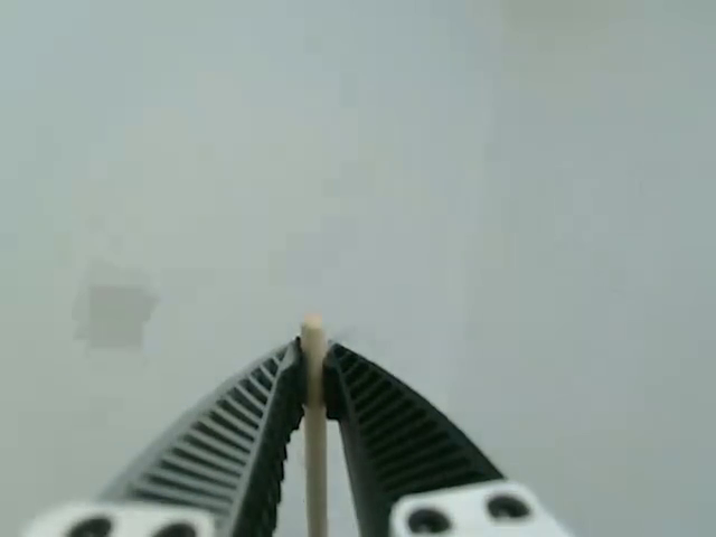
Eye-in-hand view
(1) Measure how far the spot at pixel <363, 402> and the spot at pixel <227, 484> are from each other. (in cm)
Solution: 3.1 cm.
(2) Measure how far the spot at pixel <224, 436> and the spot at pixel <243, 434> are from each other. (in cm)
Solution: 0.3 cm.
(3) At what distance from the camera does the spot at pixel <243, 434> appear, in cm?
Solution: 8.9 cm.
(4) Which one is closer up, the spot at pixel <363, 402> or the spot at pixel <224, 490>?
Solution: The spot at pixel <224, 490>.
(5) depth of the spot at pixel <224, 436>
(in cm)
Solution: 8.7 cm.
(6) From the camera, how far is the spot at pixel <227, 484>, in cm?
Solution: 7.8 cm.
